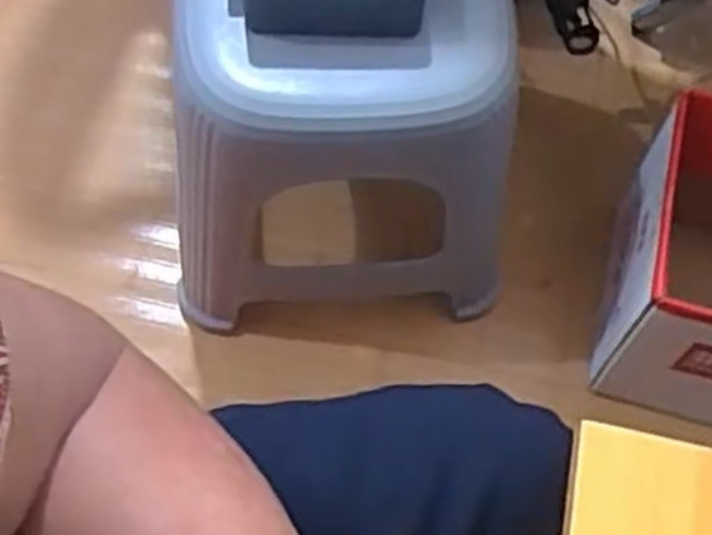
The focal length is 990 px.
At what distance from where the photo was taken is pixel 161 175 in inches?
38.63

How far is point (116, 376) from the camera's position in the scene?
336mm

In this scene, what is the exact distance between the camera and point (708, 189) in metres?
0.869

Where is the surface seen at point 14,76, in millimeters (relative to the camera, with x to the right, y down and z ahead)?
(-349, -196, 1004)

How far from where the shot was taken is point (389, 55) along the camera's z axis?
69.0 cm

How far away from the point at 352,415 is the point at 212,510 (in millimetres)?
170

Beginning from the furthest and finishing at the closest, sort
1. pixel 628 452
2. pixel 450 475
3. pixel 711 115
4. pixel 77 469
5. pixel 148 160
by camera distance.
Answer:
pixel 148 160
pixel 711 115
pixel 450 475
pixel 628 452
pixel 77 469

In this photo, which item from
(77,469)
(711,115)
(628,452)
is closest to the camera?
(77,469)

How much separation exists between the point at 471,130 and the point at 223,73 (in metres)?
0.180

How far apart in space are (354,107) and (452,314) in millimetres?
279

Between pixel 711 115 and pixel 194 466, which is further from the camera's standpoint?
pixel 711 115

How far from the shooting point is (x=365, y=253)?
0.810m

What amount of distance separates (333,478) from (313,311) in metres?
0.431

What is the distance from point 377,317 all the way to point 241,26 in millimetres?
303

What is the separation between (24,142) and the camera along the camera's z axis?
97.1cm

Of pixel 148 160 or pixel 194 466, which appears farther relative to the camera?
pixel 148 160

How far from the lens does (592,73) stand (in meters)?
1.063

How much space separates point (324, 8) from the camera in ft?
2.214

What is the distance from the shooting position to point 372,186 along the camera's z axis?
72.0 centimetres

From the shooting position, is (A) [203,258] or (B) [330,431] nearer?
(B) [330,431]

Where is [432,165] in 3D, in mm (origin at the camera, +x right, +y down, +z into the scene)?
(55, -74, 705)

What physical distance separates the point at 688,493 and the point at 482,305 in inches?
21.61

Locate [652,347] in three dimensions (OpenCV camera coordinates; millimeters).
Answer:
(234, 62, 785)
